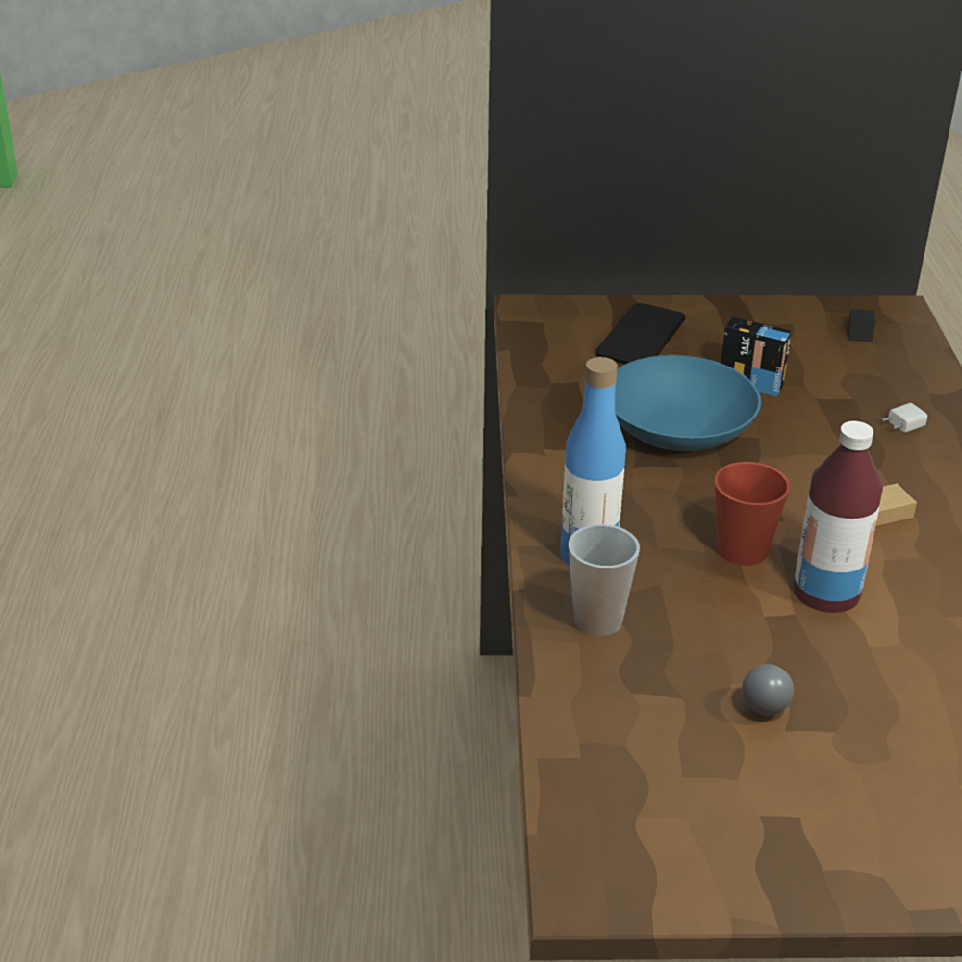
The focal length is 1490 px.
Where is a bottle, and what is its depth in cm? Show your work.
Location: (839, 524)
Endpoints: (806, 509), (876, 523)
Size in the image = sqrt((876 - 806)**2 + (523 - 509)**2) = 71 px
Physical size ~ 6.7 cm
Distance from the camera = focal length * physical size / size in the image = 1490 * 6.7 / 71 = 140.6 cm
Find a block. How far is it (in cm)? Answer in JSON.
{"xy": [861, 325], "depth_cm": 193.4}
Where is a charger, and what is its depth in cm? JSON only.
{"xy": [906, 417], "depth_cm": 176.2}
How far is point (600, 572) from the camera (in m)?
1.407
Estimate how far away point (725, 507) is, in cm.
152.0
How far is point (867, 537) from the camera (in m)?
1.452
